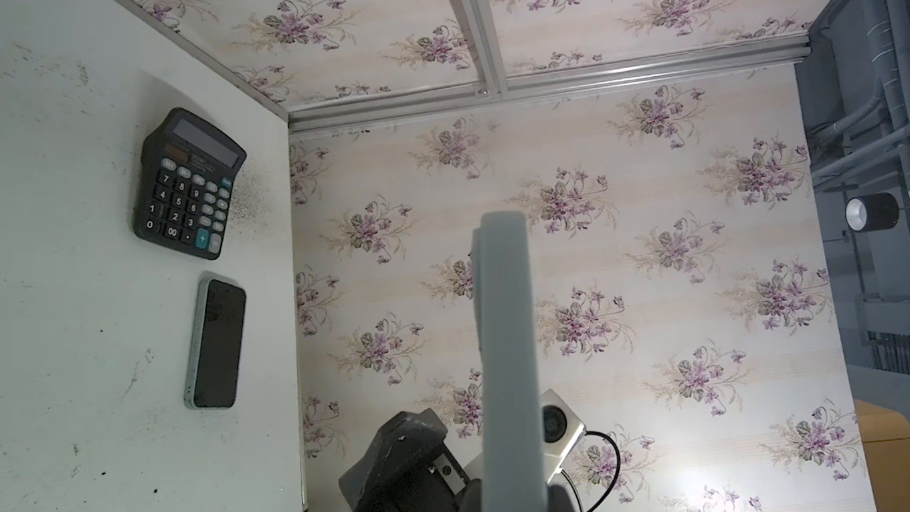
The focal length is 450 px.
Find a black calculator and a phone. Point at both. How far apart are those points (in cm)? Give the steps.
Black calculator: pixel (193, 159), depth ~ 54.0 cm
Phone: pixel (220, 301), depth ~ 58.1 cm
Offset in the image plane ~ 16.3 cm
Depth offset = 58.1 - 54.0 = 4.1 cm
Total distance = sqrt(offset in the image plane**2 + depth offset**2) = sqrt(16.3**2 + 4.1**2) = 16.8 cm
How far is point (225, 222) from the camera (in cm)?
59.4
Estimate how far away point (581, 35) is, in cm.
74.3
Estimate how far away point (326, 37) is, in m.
0.679
